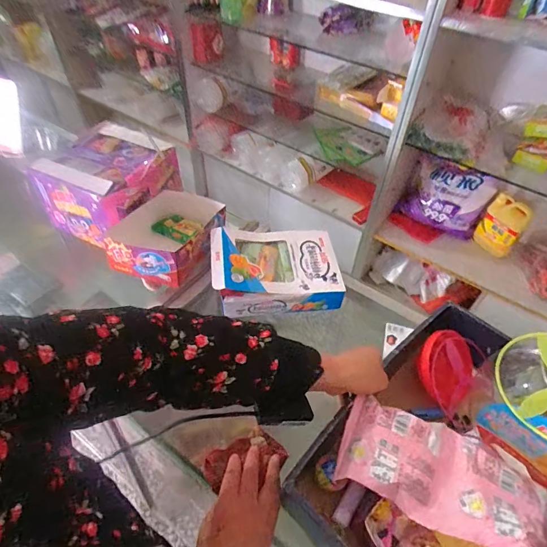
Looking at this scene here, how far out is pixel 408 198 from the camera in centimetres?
149.9

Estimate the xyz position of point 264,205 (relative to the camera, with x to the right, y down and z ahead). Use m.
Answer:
(-0.041, -0.317, 1.813)

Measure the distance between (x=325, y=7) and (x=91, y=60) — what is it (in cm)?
140.0

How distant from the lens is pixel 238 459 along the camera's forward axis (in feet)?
1.629

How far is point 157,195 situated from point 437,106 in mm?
922

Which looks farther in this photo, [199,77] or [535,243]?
[199,77]

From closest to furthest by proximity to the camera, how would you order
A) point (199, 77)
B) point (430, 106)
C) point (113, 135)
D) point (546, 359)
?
point (546, 359) < point (113, 135) < point (430, 106) < point (199, 77)

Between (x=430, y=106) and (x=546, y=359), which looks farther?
(x=430, y=106)

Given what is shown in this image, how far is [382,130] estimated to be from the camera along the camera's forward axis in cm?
137.3

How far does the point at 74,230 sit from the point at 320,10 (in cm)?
106.9

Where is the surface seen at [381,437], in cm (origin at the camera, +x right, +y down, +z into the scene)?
(12.4, 18.7, 44.2)

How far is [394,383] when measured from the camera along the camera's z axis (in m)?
0.605

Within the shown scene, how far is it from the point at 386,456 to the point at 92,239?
0.638 meters

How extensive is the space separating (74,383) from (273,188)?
1526mm

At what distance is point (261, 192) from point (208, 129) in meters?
0.401

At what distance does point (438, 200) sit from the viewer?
141.5 cm

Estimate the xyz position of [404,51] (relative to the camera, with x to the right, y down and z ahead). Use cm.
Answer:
(37.9, -64.2, 111.8)

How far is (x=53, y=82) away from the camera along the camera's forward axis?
2239 millimetres

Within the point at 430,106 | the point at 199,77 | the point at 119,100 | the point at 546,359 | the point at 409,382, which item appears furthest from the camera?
the point at 119,100

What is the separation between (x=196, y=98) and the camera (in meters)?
1.729

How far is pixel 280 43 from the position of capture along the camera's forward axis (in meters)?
1.448

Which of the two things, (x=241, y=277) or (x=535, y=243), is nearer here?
(x=241, y=277)

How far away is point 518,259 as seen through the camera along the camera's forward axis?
1.337 m
